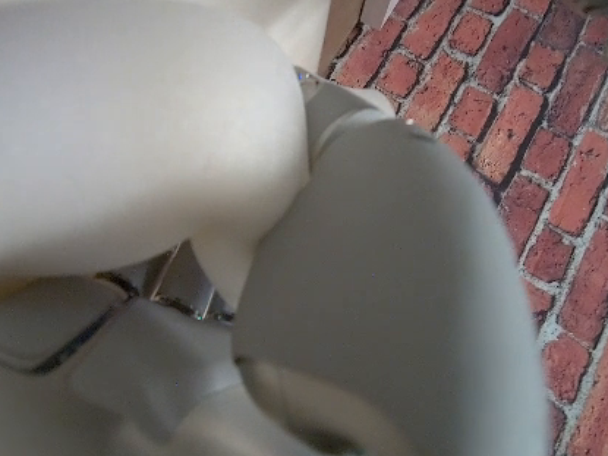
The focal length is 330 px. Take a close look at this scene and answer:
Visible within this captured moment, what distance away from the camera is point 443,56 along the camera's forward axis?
26.08 inches

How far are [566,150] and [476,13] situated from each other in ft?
0.945

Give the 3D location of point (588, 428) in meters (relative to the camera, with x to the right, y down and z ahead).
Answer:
(0.386, 0.258, 0.506)

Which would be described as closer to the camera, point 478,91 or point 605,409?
point 605,409

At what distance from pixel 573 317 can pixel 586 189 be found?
7.91 inches

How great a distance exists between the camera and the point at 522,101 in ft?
2.130

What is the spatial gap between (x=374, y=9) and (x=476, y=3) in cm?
22.6

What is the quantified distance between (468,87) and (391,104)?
141 millimetres

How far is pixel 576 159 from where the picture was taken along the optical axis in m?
0.629

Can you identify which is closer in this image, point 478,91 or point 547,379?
point 547,379

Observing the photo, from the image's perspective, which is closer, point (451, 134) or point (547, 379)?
point (547, 379)

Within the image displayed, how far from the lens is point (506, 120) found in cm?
63.5

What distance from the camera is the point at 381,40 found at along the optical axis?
659 millimetres

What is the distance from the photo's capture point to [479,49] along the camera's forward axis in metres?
0.675

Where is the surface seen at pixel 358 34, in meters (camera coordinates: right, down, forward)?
(0.096, -0.338, 0.657)

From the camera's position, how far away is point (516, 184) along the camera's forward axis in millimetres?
602

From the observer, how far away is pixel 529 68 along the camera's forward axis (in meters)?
0.673

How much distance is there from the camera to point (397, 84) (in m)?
0.634

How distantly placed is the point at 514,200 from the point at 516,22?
33.7 cm

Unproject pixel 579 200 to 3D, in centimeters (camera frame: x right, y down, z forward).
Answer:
(43.8, -3.9, 60.7)

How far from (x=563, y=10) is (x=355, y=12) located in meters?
0.417
